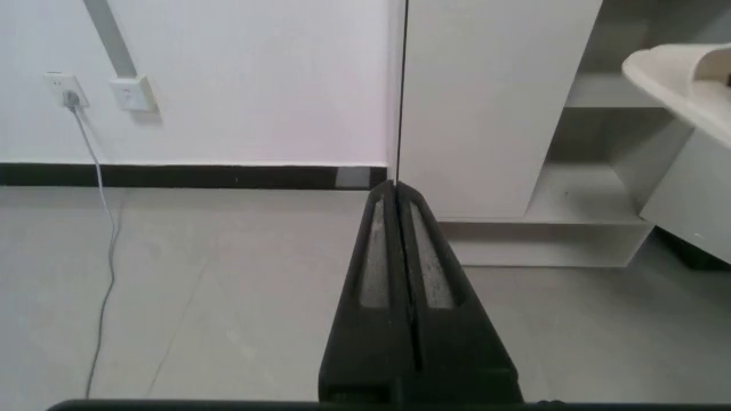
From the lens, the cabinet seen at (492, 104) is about 51.7 cm away.
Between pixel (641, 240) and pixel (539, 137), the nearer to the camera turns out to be pixel (539, 137).
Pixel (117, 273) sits 74.6 cm from the camera.
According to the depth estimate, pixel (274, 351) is 63.1 cm from the camera.
